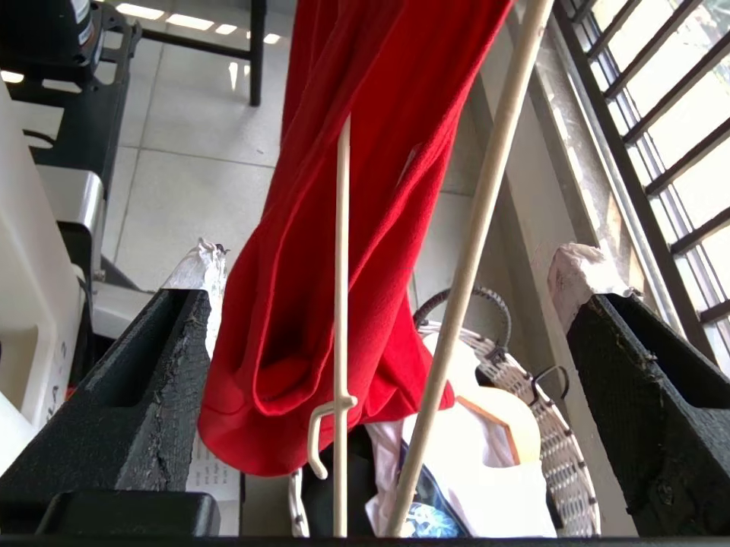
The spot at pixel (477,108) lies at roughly 144.2 centimeters from the camera.
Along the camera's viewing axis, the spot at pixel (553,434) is 61.4 centimeters out.
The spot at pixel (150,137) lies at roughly 109.0 centimeters from the camera.
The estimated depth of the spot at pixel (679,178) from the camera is 88.6 centimeters.
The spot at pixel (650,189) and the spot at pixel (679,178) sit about 4.7 centimeters from each other.
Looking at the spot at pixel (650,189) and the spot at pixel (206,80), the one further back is the spot at pixel (206,80).
